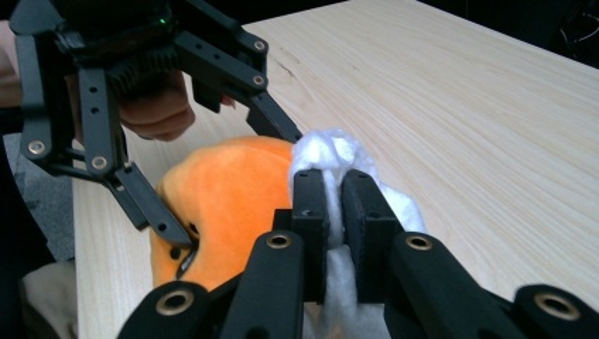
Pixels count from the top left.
For the crumpled white wet wipe at (332, 157) versus the surface at (495, 110), the deeper object is the surface at (495, 110).
The range offset of the surface at (373, 141) beyond the surface at (403, 247) is 24 centimetres.
Of the two, the surface at (537, 84) and the surface at (154, 230), the farther is the surface at (537, 84).
Looking at the surface at (147, 103) and the surface at (516, 144), the camera sits closer to the surface at (147, 103).
The estimated distance from the crumpled white wet wipe at (332, 157) to the surface at (537, 84) is 40 centimetres.
The distance from the surface at (154, 230) to the surface at (373, 141) is 23 centimetres.
The segment joining the surface at (495, 110) and the surface at (403, 247) has a length of 34 centimetres.
Taking depth into account, the surface at (516, 144) and the surface at (147, 103) are 32 centimetres apart.
